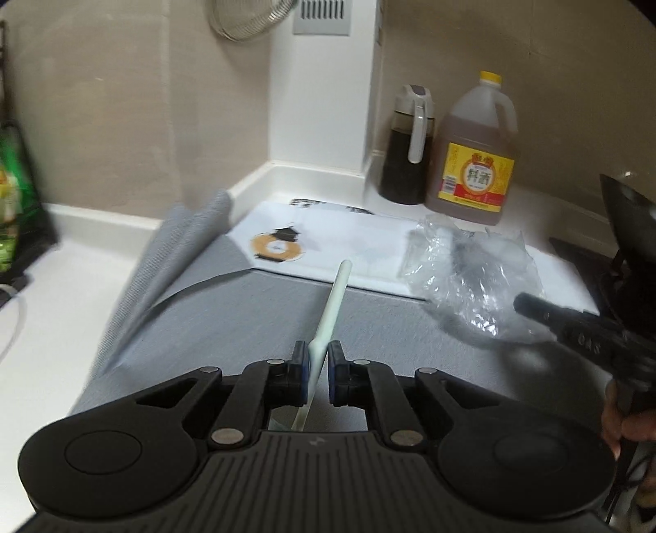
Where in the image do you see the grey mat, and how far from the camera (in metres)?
(229, 319), 0.257 metres

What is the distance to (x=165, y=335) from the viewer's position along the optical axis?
236mm

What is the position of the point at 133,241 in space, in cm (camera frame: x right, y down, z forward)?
(-22.8, -4.2, 33.2)

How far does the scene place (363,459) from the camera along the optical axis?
53mm

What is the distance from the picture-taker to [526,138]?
434 millimetres

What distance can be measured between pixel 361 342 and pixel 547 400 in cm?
17.2

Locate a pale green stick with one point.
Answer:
[332, 304]

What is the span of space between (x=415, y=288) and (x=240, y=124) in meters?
0.306

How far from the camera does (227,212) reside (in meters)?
0.329

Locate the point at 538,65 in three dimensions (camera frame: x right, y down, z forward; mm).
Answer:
(408, -386, 348)

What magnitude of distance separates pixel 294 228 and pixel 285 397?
305mm

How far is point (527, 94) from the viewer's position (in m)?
0.389

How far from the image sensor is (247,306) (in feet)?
0.891

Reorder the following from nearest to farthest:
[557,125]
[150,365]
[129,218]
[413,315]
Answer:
[150,365]
[413,315]
[129,218]
[557,125]

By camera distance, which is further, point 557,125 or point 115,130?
point 557,125

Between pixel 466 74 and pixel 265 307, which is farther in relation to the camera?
pixel 466 74

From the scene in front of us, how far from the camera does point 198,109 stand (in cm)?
29.2

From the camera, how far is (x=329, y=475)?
0.160 feet

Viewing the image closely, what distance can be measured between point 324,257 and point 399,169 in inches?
9.61
